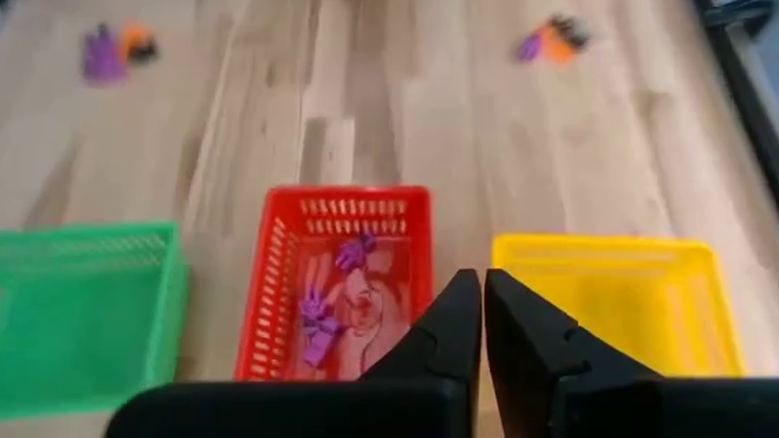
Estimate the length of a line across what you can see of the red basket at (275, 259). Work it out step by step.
True span: about 11.3 cm
Edge pixels: (251, 283), (431, 283)
Span in pixels = 431 - 251 = 180 px
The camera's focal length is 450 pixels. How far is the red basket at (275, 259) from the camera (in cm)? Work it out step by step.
Distance from the camera = focal length * true span / span in pixels = 450 * 11.3 / 180 = 28.2 cm
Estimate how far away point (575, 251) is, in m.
0.309
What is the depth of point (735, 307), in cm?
34.1
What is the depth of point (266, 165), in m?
0.382
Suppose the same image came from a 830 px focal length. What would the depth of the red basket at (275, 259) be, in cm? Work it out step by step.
Distance from the camera = focal length * true span / span in pixels = 830 * 11.3 / 180 = 52.1 cm
